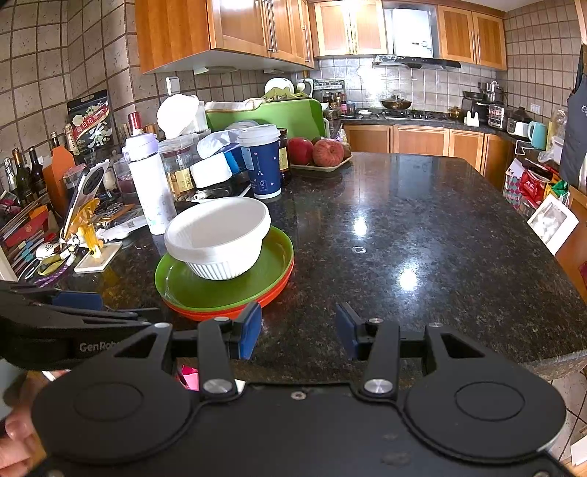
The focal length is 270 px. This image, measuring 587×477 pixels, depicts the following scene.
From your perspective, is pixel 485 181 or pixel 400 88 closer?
pixel 485 181

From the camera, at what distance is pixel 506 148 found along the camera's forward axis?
217.9cm

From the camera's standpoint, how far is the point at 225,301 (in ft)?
1.013

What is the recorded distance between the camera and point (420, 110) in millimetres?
2713

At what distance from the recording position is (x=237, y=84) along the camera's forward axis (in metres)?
1.630

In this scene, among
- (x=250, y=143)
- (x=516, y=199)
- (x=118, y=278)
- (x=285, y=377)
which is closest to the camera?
(x=285, y=377)

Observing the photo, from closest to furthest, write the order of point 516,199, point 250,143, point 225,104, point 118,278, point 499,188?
1. point 118,278
2. point 250,143
3. point 225,104
4. point 516,199
5. point 499,188

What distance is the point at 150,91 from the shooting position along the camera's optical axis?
2.891ft

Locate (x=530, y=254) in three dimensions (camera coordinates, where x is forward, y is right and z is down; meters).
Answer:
(0.326, 0.371, 0.021)

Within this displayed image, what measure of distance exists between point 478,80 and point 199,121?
10.955 feet

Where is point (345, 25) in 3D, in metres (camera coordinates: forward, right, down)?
(2.154, 0.464, -2.234)

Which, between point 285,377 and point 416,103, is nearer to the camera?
point 285,377

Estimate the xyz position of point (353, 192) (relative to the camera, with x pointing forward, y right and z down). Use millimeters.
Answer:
(570, 113, -105)

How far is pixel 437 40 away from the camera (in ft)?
6.576

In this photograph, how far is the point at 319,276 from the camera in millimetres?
349

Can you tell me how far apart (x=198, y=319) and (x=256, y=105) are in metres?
0.708

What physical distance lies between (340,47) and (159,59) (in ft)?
7.411

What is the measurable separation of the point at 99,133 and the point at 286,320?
1096mm

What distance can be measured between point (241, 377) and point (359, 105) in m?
3.279

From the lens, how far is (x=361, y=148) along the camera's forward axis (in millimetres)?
2647

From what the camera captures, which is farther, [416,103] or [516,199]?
[416,103]

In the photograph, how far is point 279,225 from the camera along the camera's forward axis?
47.5cm

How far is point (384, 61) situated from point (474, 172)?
236.9cm
